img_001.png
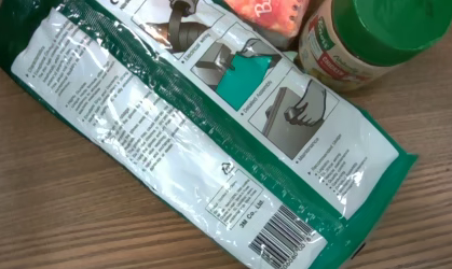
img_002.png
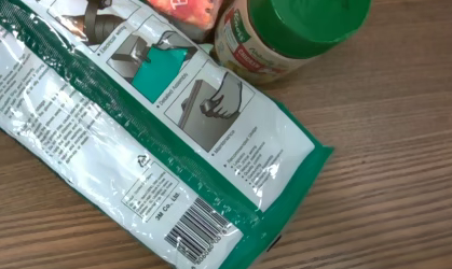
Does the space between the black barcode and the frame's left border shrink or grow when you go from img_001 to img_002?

shrink

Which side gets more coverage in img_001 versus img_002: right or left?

left

